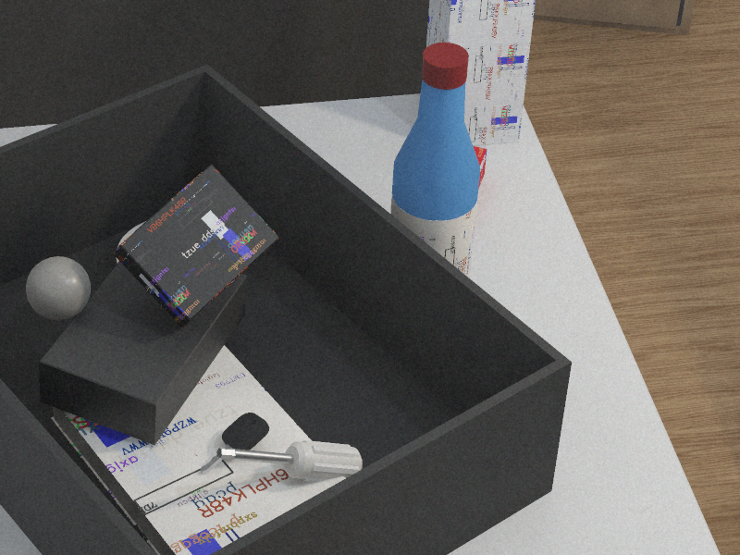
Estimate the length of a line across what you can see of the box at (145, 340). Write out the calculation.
Physical span ≈ 9.3 cm
Endpoints: (87, 300), (200, 378)
Span in pixels = √((200 - 87)² + (378 - 300)²) = 137 px
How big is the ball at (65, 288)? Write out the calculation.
Physical span ≈ 4.2 cm
Endpoints: (26, 288), (90, 288)
Span in pixels = 90 - 26 = 64 px
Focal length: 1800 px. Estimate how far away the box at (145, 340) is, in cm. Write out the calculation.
Depth = focal length × physical span / span in pixels = 1800 × 9.3 / 137 = 122.2 cm
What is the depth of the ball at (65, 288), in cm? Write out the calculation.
Depth = focal length × physical span / span in pixels = 1800 × 4.2 / 64 = 118.1 cm
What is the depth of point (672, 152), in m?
2.494
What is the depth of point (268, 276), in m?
1.352
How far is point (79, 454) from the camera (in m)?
1.208
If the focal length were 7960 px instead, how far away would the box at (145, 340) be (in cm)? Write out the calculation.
Depth = focal length × physical span / span in pixels = 7960 × 9.3 / 137 = 540.4 cm
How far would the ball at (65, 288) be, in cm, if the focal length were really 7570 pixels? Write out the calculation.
Depth = focal length × physical span / span in pixels = 7570 × 4.2 / 64 = 496.8 cm
